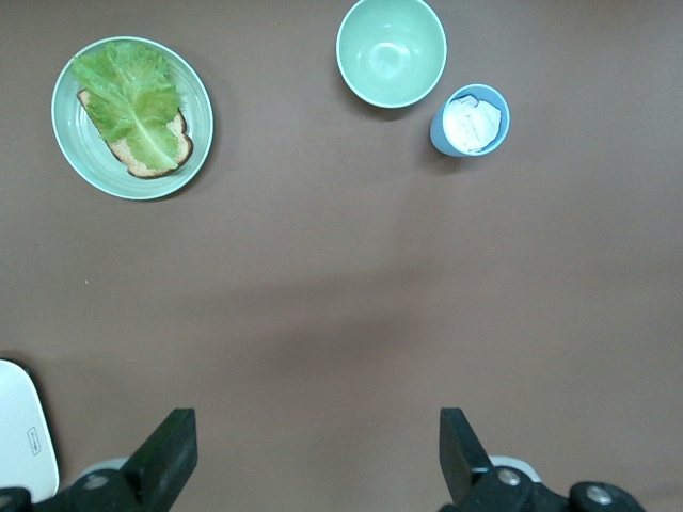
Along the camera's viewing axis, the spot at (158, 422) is 24 inches out.
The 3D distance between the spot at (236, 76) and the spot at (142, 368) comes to 17 inches.
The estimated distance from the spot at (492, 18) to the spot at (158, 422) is 29 inches.
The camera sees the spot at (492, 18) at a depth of 21 inches.
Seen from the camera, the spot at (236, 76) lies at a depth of 21 inches.
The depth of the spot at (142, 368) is 24 inches.
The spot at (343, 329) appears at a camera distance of 24 inches.
